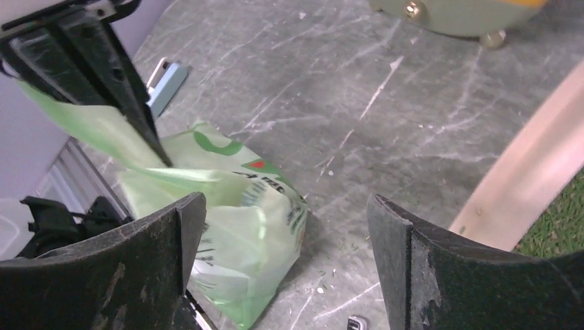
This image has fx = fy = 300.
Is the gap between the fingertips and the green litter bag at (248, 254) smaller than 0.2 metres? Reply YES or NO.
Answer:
YES
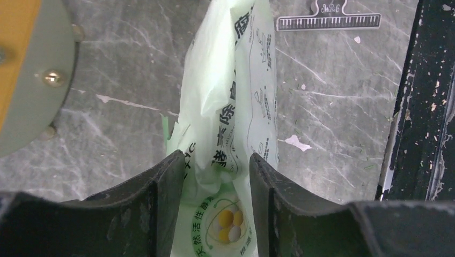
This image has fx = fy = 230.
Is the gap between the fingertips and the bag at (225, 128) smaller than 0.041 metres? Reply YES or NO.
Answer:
YES
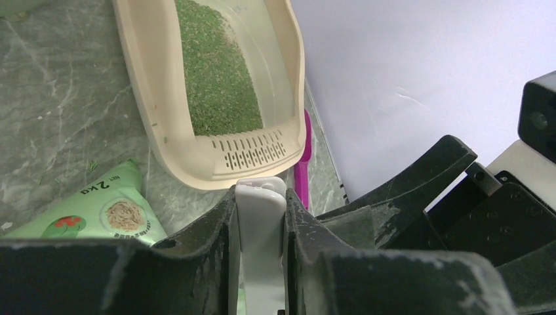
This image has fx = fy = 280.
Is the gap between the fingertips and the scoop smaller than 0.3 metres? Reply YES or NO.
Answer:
NO
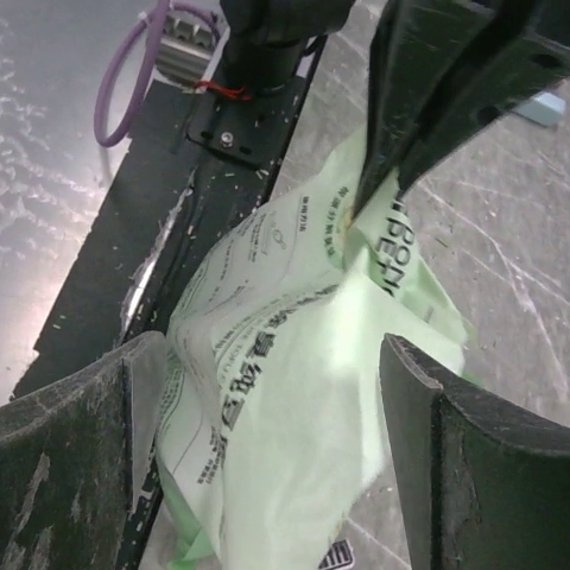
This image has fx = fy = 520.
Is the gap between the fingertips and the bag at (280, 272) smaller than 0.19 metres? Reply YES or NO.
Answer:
YES
